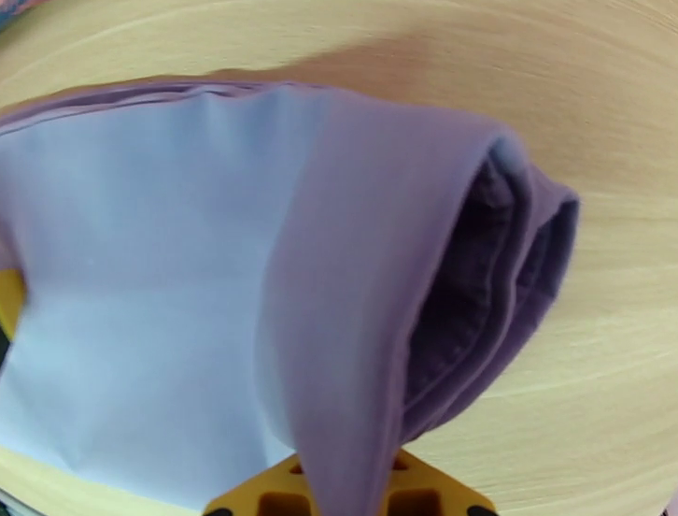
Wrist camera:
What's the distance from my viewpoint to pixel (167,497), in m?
0.191 m
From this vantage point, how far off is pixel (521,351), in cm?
16.1 cm
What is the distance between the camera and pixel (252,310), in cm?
15.6 cm
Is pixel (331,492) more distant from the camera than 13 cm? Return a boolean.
false
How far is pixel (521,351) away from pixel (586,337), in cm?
3.7 cm
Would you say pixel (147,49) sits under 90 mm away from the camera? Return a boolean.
false
